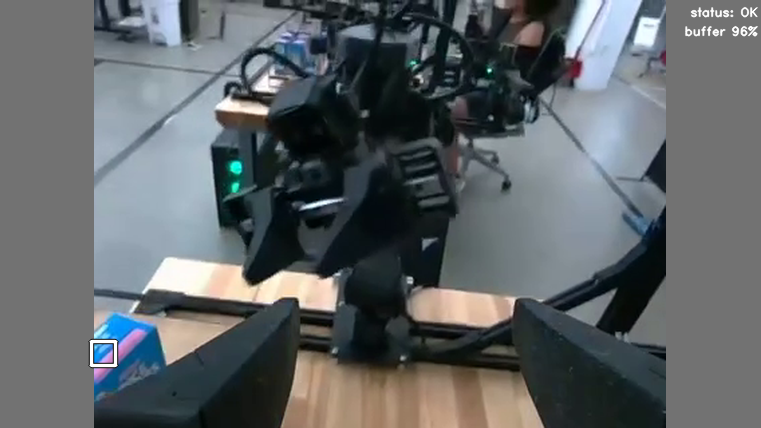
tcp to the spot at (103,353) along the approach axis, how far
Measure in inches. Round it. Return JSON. {"value_in": 7}
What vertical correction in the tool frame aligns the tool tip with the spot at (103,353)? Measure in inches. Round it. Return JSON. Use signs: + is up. {"up_in": -5}
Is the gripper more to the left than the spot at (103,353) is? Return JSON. {"value": false}
